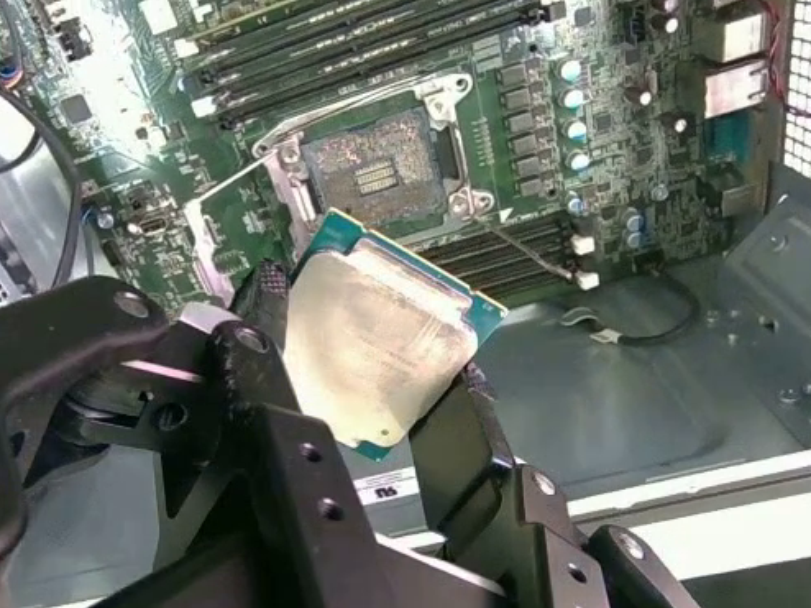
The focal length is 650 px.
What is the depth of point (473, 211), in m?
0.316
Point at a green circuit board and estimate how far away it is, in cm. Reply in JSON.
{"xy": [161, 89], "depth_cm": 28.9}
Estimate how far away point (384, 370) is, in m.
0.147
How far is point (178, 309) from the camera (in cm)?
35.4
